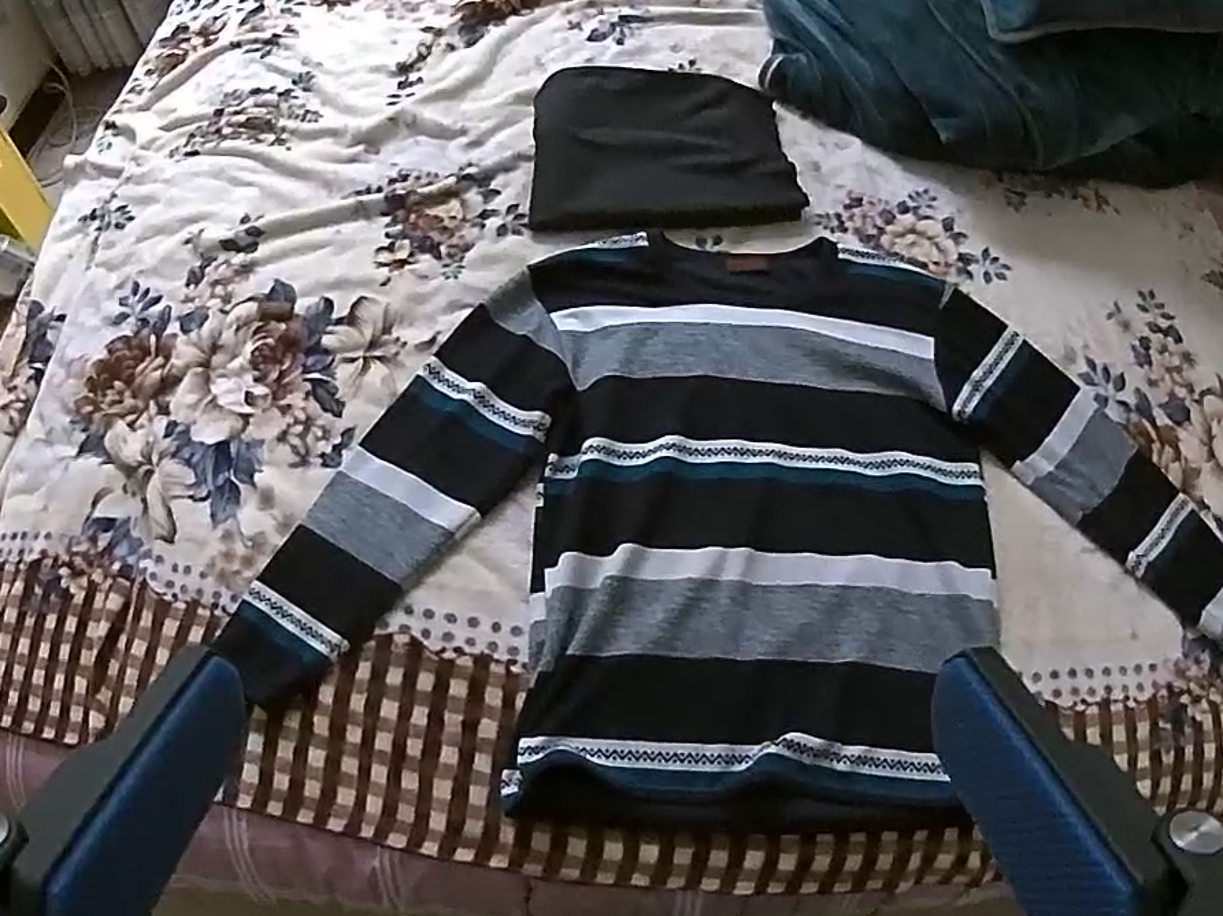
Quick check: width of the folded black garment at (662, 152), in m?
0.29 m
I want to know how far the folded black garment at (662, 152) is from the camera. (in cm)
94 cm
